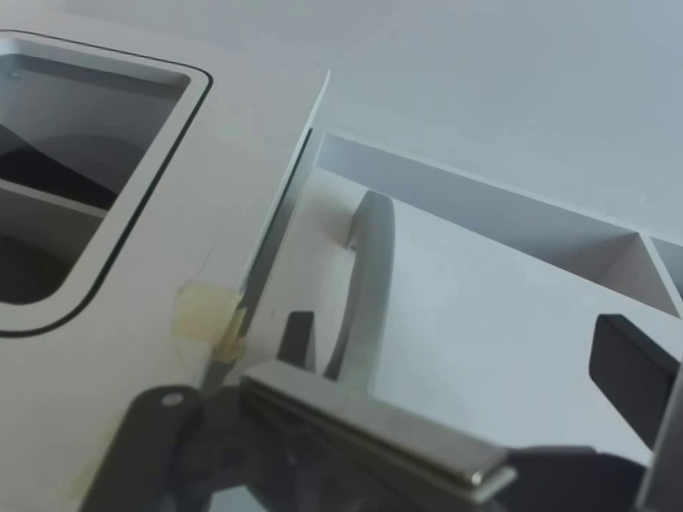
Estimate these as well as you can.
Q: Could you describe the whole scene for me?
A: A dark gripper with a metallic bar reaches in from the bottom of the view, close to a curved handle on a pale panel. To the left is a white surface with a rounded, dark-edged opening and a patch of yellowish tape near its edge. The background is a plain, pale grey-white surface.
Q: Say the depth of point (427, 112). Use millimeters. A rough figure will do.
A: About 409 mm.
Q: Tell me the distance from the viewpoint to point (502, 93). Use millimeters. A rough figure will do.
A: About 392 mm.
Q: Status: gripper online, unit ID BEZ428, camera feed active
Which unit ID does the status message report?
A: BEZ428
Q: Is the point at (233, 164) farther from the camera than point (402, 132), or is it the other way around?
A: Point (402, 132).
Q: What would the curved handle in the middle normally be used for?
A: It is normally gripped to pull open or push shut the panel it is attached to.
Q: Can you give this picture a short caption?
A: Robot gripper near a white handle
